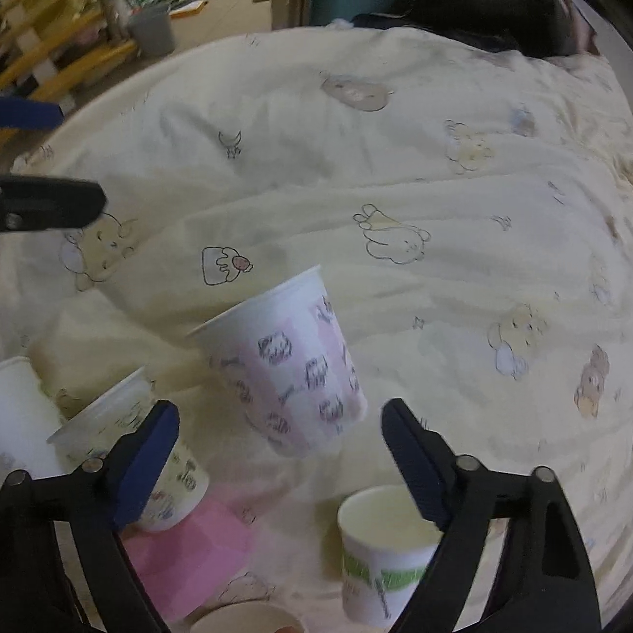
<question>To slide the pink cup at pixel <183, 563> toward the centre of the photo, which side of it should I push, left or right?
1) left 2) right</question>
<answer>1)</answer>
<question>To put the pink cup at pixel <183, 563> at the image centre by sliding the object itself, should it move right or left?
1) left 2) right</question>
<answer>2)</answer>
